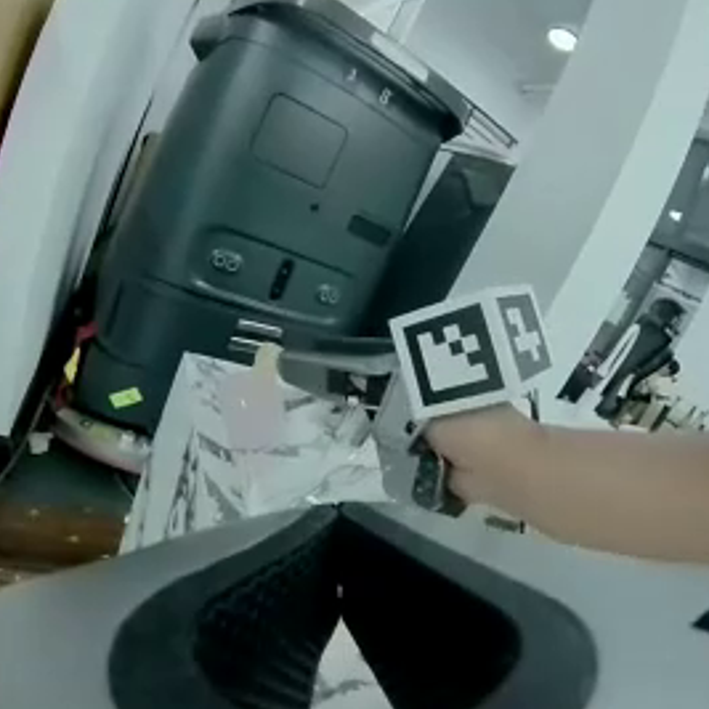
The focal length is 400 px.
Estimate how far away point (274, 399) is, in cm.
48.0
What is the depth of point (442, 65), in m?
5.293
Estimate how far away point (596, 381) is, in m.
1.141
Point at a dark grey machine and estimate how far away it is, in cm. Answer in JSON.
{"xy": [306, 131], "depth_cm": 68.0}
